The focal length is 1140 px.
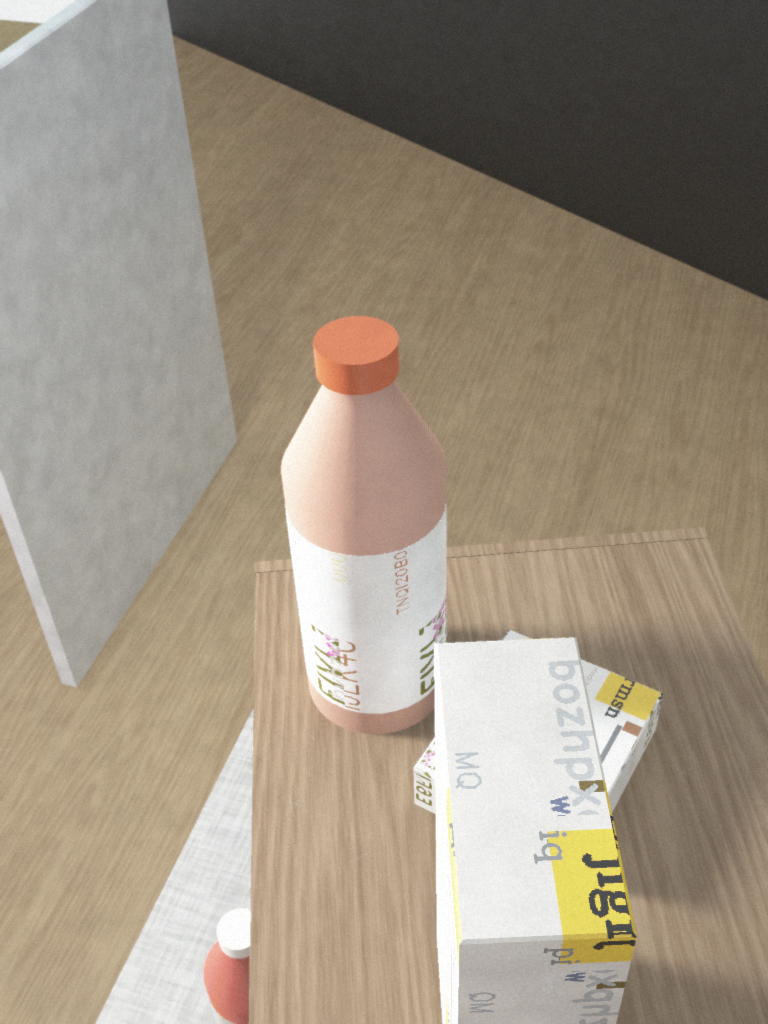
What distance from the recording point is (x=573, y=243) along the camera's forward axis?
3.62 meters

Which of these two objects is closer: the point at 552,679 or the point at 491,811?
the point at 491,811

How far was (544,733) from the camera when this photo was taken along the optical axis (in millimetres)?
292

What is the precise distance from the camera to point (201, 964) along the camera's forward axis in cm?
97.1

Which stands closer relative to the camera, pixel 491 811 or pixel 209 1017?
pixel 491 811

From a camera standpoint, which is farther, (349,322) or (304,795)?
(304,795)

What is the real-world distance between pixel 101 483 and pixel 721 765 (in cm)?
196.6

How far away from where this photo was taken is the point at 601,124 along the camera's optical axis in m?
3.49

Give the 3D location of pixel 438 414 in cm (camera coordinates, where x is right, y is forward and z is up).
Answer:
(14.4, 300.5, 25.8)

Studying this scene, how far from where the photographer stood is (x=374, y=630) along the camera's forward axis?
1.502 feet

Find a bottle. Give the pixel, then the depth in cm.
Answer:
(367,534), 42.2 cm

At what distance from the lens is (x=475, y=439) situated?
9.591 feet

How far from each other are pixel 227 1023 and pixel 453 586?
44.5 centimetres

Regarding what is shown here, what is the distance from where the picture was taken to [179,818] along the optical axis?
2.14 meters

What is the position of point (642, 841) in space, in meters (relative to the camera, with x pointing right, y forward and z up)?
(0.105, 0.462, -0.134)

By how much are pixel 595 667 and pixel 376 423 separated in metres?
0.16

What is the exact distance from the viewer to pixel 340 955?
0.43 meters

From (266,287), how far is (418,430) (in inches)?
124.72
